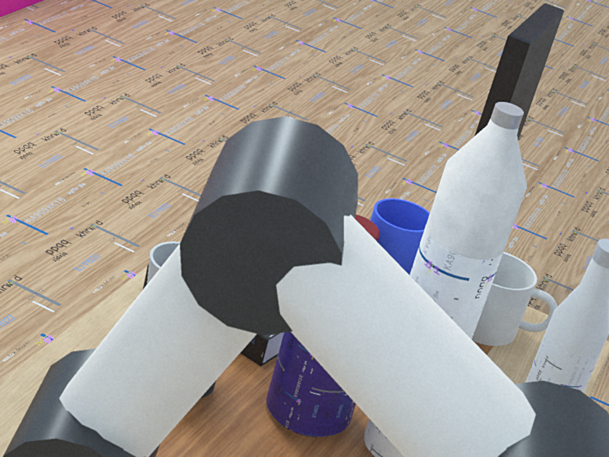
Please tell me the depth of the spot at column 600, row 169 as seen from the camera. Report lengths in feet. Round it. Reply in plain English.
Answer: Maybe 13 ft.
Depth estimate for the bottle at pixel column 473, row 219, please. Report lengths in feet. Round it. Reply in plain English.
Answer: It's 4 ft away.
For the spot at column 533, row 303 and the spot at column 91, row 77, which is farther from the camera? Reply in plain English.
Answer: I think the spot at column 91, row 77.
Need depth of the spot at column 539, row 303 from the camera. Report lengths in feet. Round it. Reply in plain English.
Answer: The camera is 10 ft from the spot at column 539, row 303.
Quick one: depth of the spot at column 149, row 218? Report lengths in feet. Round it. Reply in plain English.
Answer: The spot at column 149, row 218 sits about 10 ft away.
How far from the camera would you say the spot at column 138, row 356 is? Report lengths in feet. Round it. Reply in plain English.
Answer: Approximately 3 ft.
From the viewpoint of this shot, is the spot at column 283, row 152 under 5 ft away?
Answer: yes
